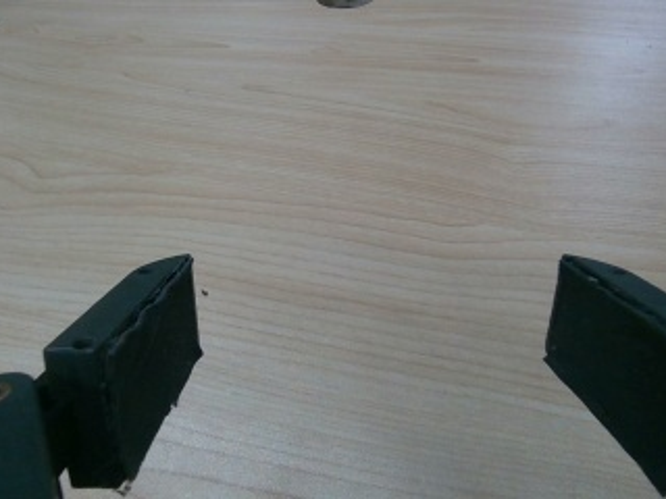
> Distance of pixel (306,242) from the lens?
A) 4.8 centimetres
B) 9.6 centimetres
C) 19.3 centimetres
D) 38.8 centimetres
C
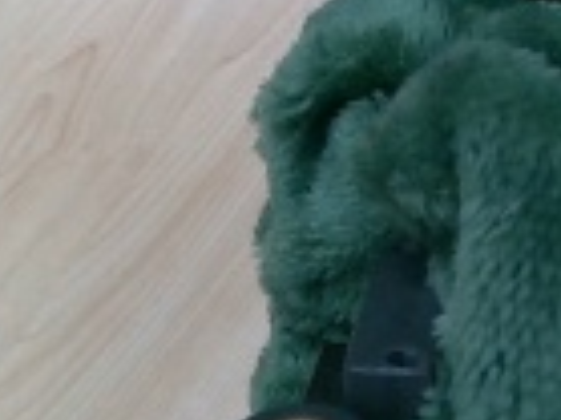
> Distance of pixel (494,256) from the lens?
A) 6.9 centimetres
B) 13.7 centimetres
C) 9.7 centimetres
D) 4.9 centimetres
A
